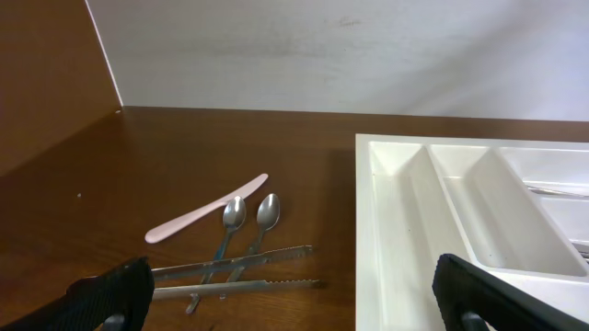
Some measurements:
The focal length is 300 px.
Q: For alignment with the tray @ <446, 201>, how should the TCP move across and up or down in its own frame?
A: right by 15.5 centimeters, then down by 9.4 centimeters
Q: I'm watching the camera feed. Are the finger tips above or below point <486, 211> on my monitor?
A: below
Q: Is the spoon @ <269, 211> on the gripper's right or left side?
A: left
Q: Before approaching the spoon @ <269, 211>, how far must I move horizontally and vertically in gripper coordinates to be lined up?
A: left by 3.1 centimeters, then down by 12.9 centimeters
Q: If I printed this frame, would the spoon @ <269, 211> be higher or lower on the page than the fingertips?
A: higher
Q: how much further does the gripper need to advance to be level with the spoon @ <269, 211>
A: about 22.2 centimeters
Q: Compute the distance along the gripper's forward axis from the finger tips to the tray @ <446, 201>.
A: about 18.7 centimeters
